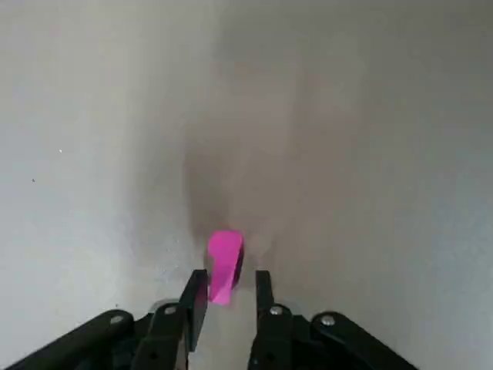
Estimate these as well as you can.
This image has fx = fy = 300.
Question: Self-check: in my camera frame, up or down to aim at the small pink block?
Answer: up

